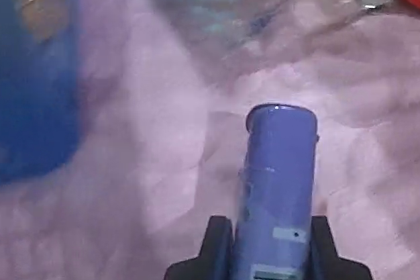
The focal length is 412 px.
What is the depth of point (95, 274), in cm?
11.0
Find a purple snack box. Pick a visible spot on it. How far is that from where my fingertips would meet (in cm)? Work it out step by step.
Where the fingertips would meet: at (264, 227), depth ≈ 13.1 cm
Purple snack box: at (272, 206), depth ≈ 9.7 cm
Forward = object depth - fingertip depth = 9.7 - 13.1 = -3.4 cm
Right of the fingertips ≈ 0.2 cm
Down from the fingertips ≈ -1.4 cm
Total distance = √(forward² + right² + down²) = √((-3.4)² + 0.2² + (-1.4)²) = 3.7 cm
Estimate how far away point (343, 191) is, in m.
0.12
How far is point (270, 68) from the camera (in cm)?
14.3
